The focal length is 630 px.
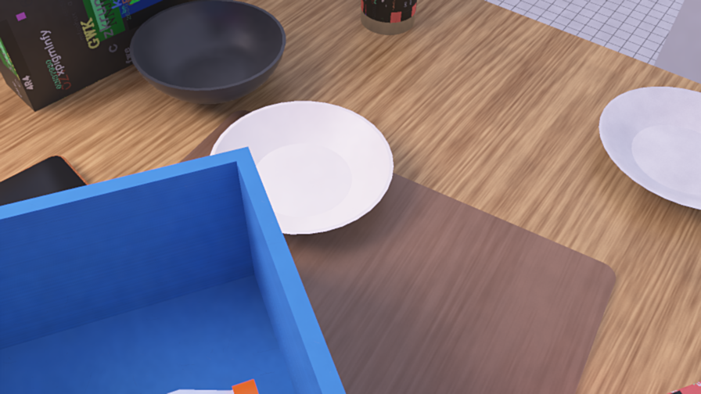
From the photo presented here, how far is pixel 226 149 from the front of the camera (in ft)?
1.693

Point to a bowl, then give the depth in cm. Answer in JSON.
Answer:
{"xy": [208, 50], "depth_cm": 62.6}

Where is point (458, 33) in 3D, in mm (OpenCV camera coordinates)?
(115, -173, 669)

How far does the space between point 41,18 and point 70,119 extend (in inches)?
3.50

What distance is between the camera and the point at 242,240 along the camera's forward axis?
0.423m

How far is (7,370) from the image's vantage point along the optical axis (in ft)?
1.325

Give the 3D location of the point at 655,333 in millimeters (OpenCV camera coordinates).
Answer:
(211, 95, 438)

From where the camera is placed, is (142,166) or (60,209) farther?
(142,166)

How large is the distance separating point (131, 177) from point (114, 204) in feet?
0.059

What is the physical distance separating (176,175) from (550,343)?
269 mm

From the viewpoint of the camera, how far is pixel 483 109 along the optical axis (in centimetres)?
59.0

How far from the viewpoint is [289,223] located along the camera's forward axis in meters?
0.478

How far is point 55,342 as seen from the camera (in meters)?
0.418

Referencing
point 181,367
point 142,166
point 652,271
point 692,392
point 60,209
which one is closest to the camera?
point 692,392

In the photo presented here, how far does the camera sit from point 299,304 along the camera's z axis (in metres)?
0.306

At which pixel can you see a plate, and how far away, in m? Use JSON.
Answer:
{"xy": [314, 162], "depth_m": 0.530}

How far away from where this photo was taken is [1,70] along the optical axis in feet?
1.904

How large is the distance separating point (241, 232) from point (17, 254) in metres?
0.131

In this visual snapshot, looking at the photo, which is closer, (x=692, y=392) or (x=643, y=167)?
(x=692, y=392)
